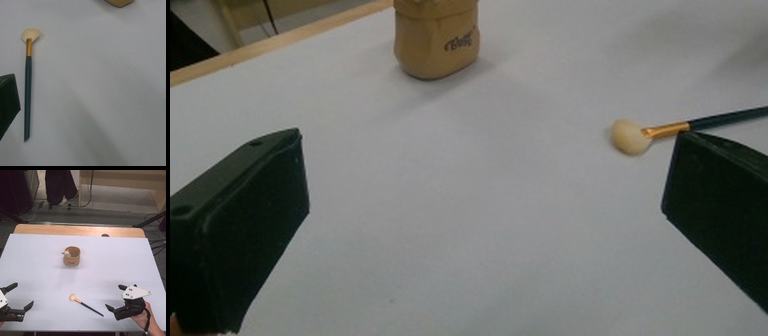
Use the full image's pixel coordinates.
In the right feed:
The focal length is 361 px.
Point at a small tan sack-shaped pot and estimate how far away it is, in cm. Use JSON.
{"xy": [439, 27], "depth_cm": 30.9}
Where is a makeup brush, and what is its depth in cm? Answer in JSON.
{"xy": [667, 131], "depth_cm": 25.4}
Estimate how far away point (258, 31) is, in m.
1.488
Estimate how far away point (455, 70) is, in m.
0.343
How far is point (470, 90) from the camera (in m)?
0.325
